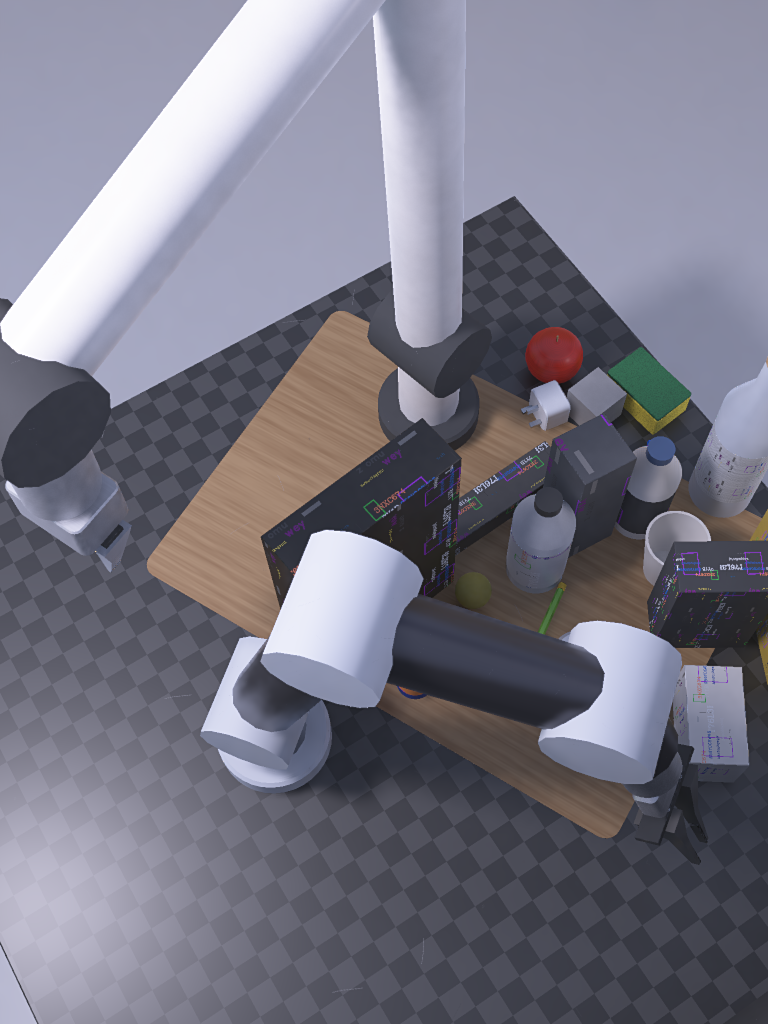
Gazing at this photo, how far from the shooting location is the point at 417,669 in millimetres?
949

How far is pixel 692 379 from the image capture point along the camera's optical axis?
7.590 feet

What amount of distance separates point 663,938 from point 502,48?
201.0 cm

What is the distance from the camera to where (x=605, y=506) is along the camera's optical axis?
1.393 m

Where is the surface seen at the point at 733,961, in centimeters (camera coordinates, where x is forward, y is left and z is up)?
(128.1, -36.0, -46.3)

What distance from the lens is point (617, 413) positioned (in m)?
1.551

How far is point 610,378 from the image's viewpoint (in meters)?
1.551

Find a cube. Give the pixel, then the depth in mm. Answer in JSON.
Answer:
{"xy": [595, 398], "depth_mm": 1517}

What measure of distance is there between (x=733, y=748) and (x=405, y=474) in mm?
461

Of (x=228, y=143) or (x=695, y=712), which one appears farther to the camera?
(x=695, y=712)

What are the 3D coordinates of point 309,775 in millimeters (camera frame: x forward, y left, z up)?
(1352, 81, -287)

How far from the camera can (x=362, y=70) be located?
267.0 cm

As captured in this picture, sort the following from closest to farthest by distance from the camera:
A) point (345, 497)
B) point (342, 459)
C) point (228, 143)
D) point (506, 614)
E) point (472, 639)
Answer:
point (228, 143) → point (472, 639) → point (345, 497) → point (506, 614) → point (342, 459)

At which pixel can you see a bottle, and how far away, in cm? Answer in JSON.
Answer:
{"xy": [540, 541], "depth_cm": 134.5}

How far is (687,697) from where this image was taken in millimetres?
1325

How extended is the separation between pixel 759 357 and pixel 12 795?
1589 millimetres

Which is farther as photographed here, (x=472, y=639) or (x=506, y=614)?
(x=506, y=614)

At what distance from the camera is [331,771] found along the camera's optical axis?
137.7cm

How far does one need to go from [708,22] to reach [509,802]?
2014mm
